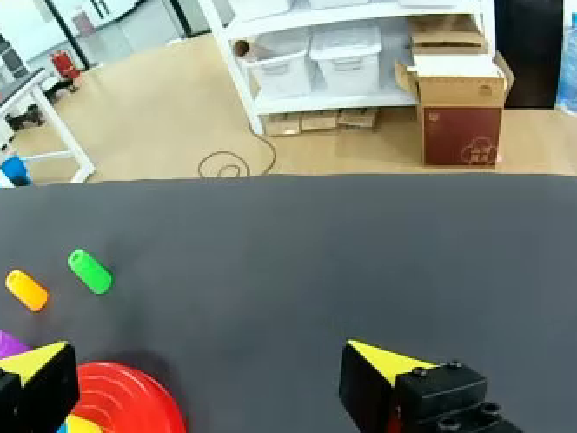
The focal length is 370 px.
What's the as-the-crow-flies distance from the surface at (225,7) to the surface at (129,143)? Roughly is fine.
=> 4 feet.
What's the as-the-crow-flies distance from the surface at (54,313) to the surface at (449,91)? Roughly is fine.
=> 5 feet.
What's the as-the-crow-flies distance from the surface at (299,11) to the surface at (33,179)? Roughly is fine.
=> 7 feet.
